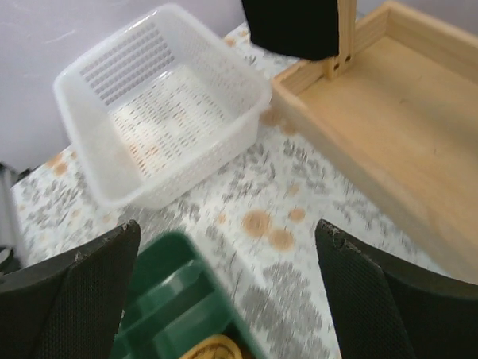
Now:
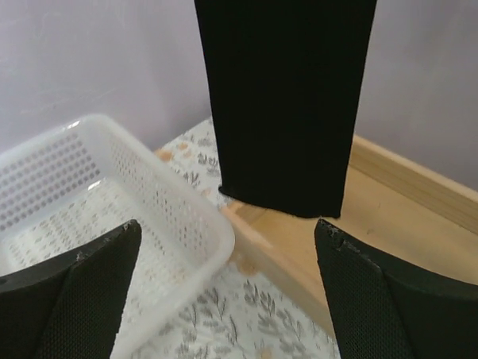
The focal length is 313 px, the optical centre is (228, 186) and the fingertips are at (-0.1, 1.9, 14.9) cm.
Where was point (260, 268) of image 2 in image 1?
[298, 131]
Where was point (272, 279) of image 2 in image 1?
[307, 137]
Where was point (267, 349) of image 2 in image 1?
[296, 185]
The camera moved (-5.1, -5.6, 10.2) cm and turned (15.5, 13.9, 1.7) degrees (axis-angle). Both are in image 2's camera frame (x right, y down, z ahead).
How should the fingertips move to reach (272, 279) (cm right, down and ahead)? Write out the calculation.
Match in image 1: (307, 137)
Lens distortion: small
Corrected for the turn = (307, 137) rotated by (-15.5, -13.9, -1.7) degrees = (229, 222)
Disparity in y = 222 - 279 = -57 px
Pixels from centre = 222 - 186 = 36 px
Depth = (focal length * move down - pixels from centre * move ahead) / disparity = (313 * (-5.6) - 36 * 10.2) / (-57) = (-1752.8 - 367.2) / (-57) = -2120 / (-57) = 37.2 cm
Right of the camera = (x - centre x) * depth / focal length = (272 - 228) * 37.2 / 313 = 5.2 cm
Down from the camera = (y - centre y) * depth / focal length = (279 - 186) * 37.2 / 313 = 11.1 cm
Offset = (right, down, depth) - fingertips = (5.2, 11.1, 37.2) - (-0.1, 1.9, 14.9) = (5.3, 9.2, 22.3) cm
Between the fingers? no
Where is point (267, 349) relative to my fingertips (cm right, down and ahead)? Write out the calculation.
Match in image 1: (296, 185)
Lens distortion: small
Corrected for the turn = (296, 185) rotated by (-15.5, -13.9, -1.7) degrees = (221, 270)
Disparity in y = 270 - 349 = -79 px
Pixels from centre = 270 - 186 = 84 px
Depth = (focal length * move down - pixels from centre * move ahead) / disparity = (313 * (-5.6) - 84 * 10.2) / (-79) = (-1752.8 - 856.8) / (-79) = -2609.6 / (-79) = 33.0 cm
Right of the camera = (x - centre x) * depth / focal length = (267 - 228) * 33.0 / 313 = 4.1 cm
Down from the camera = (y - centre y) * depth / focal length = (349 - 186) * 33.0 / 313 = 17.2 cm
Offset = (right, down, depth) - fingertips = (4.1, 17.2, 33.0) - (-0.1, 1.9, 14.9) = (4.2, 15.3, 18.1) cm
Between the fingers? no
